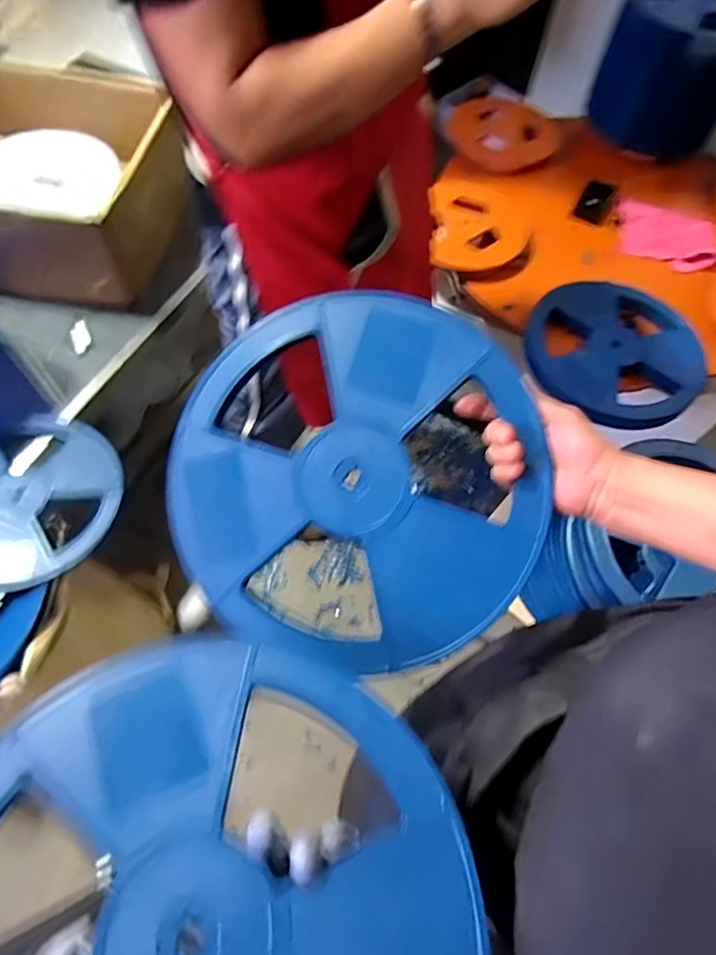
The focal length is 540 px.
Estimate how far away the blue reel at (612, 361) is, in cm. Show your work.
Edge pixels: (524, 353), (704, 353)
Real size ≈ 33.7 cm
Apparent size = 704 − 524 = 180 px
Depth = focal length × real size / apparent size = 540 × 33.7 / 180 = 101.1 cm
